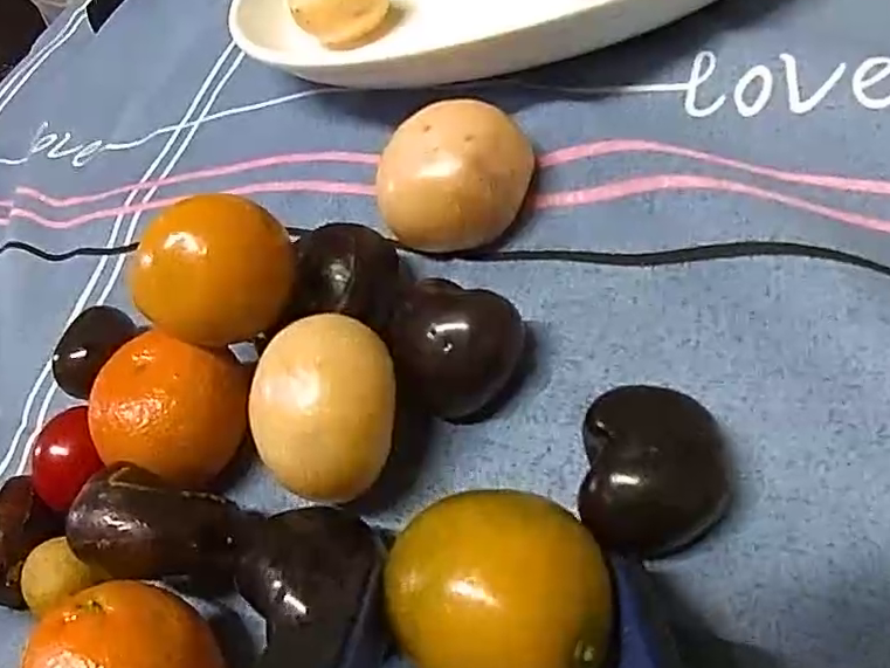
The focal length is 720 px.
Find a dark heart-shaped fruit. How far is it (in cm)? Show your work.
Pixel: (657, 483)
Edges: (650, 555), (661, 387)
Size in the image = sqrt((661 - 650)^2 + (555 - 387)^2) = 168 px
Physical size ≈ 3.0 cm
Depth = focal length * physical size / size in the image = 720 * 3.0 / 168 = 12.9 cm
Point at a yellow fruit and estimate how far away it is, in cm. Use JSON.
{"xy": [501, 600], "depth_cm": 10.3}
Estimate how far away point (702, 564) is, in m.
0.13
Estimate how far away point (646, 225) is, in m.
0.17
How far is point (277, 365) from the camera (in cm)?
14.4
